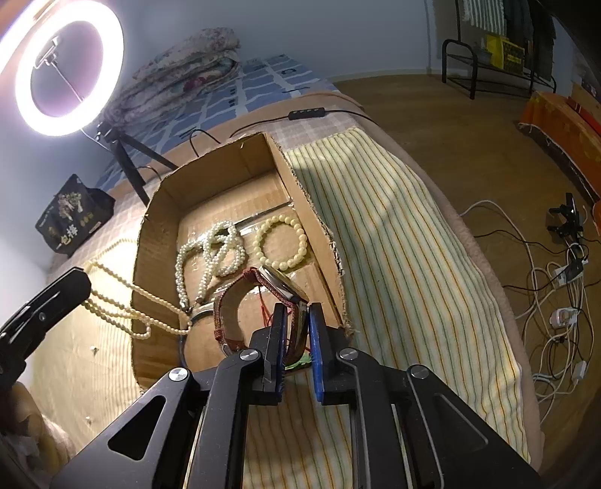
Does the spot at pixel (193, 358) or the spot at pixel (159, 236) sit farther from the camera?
Looks like the spot at pixel (159, 236).
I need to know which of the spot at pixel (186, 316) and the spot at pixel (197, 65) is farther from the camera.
The spot at pixel (197, 65) is the farther one.
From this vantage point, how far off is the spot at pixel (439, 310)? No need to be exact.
16 cm, roughly.
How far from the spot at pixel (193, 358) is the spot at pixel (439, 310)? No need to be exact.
Roughly 22 cm.
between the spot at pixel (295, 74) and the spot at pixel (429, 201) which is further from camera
The spot at pixel (295, 74) lies farther out.
